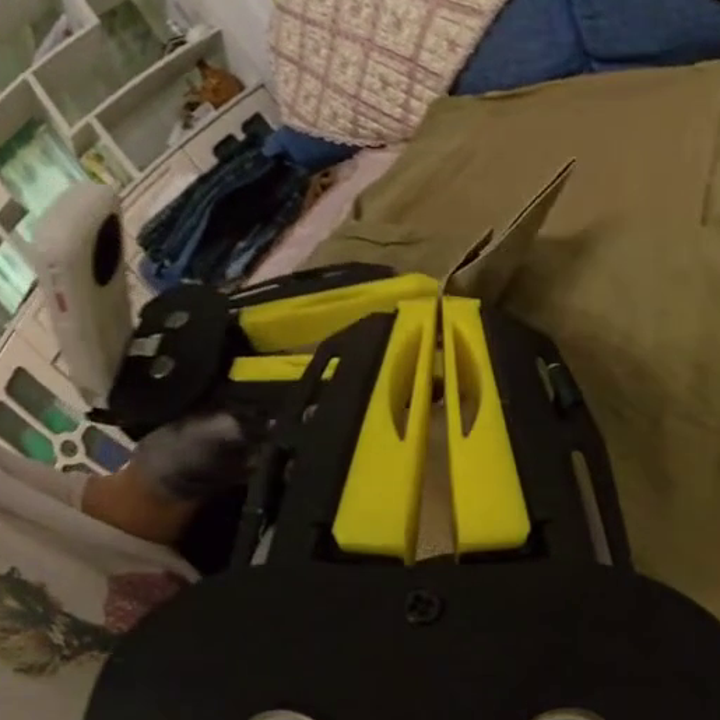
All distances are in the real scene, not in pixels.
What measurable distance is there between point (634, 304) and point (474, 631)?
0.300 m

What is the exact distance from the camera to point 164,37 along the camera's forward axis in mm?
1636

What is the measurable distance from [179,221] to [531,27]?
3.026ft

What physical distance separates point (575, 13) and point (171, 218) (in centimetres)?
102.6

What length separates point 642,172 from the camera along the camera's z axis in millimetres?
315

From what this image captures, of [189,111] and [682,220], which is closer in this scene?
[682,220]

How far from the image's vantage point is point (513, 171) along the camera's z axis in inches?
19.02

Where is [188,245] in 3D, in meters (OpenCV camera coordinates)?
(-0.447, -0.273, 0.942)

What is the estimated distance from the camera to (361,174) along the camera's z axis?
94.0 centimetres

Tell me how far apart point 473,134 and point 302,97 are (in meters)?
0.748

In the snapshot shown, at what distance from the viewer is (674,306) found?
0.228 m

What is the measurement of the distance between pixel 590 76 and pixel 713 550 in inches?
29.92

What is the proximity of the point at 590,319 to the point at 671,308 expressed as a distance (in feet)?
0.222

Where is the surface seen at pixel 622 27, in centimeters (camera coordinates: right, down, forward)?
(41.1, -55.7, 39.8)

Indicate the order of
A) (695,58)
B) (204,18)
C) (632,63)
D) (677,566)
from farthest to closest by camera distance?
(204,18)
(632,63)
(695,58)
(677,566)

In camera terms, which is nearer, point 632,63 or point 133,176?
point 632,63

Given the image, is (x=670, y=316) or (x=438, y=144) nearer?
(x=670, y=316)

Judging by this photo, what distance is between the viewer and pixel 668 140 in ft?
1.010

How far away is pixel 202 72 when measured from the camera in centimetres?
164.6

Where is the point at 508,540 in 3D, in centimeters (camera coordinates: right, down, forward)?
(2.3, 3.1, 5.9)

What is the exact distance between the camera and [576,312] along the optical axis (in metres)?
0.293

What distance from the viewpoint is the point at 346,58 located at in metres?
0.876

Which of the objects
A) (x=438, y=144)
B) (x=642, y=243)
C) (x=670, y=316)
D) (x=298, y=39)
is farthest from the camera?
(x=298, y=39)
